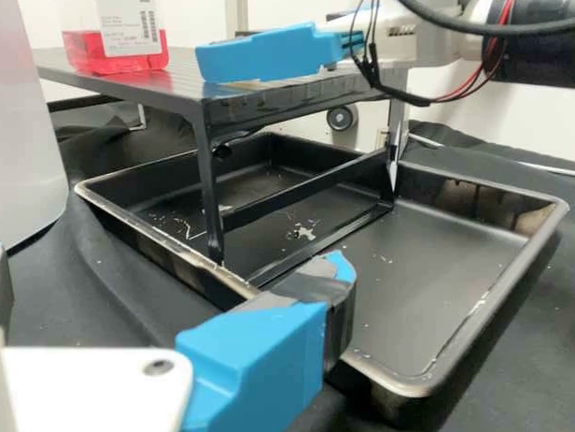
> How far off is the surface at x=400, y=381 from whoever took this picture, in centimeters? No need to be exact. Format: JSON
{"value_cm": 19}
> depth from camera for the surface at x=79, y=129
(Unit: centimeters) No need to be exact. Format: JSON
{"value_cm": 73}
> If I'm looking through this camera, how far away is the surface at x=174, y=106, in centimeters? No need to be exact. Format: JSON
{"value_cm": 26}
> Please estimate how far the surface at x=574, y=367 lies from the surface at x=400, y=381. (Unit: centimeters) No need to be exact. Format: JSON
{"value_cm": 14}
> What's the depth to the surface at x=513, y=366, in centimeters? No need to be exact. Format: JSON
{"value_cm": 26}
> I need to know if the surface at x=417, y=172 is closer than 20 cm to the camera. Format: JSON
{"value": false}
